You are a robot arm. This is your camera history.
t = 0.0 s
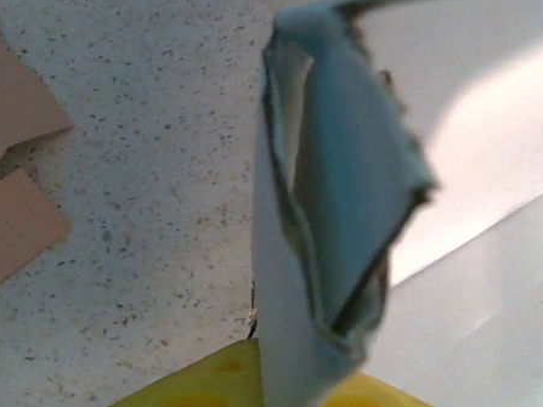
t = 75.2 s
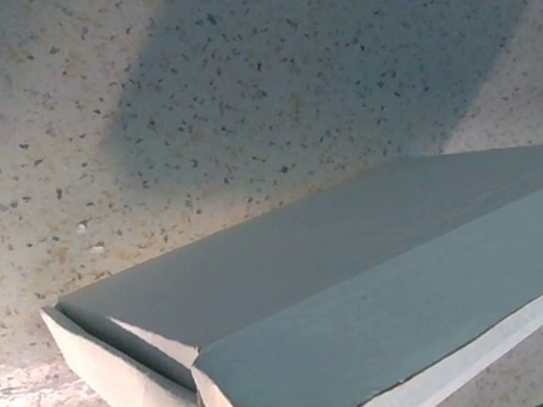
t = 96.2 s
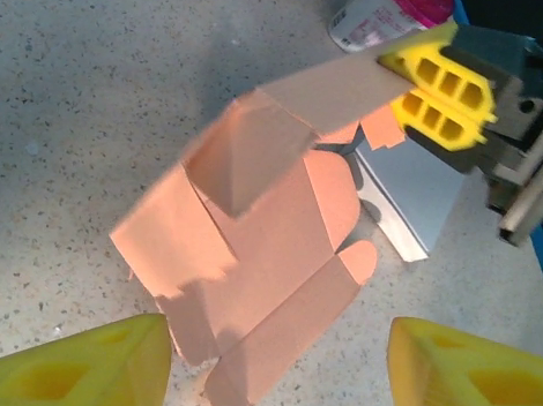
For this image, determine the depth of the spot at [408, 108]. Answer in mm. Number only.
218
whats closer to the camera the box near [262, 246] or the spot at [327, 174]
box near [262, 246]
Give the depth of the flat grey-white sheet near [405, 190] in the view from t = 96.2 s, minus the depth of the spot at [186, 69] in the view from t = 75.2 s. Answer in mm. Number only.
207
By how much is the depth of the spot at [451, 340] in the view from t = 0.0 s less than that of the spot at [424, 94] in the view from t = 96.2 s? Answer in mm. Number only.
37
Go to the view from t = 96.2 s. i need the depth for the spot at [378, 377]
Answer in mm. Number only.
393
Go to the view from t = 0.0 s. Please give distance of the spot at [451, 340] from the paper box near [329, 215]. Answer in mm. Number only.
141
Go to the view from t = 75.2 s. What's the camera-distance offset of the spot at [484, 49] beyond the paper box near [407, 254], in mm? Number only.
206
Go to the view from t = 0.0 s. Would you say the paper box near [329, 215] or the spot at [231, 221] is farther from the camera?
spot at [231, 221]
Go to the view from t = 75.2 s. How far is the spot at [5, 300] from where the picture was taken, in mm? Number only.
210
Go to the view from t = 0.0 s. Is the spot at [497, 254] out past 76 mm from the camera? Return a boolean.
True
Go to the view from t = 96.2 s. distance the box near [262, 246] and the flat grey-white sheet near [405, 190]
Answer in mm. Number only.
182
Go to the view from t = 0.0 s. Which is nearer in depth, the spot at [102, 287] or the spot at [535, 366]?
spot at [535, 366]
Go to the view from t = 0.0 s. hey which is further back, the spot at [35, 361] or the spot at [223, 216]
spot at [223, 216]
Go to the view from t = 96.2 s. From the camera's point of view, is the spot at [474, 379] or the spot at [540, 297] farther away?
spot at [540, 297]
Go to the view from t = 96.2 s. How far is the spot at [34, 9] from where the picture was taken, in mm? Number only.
297
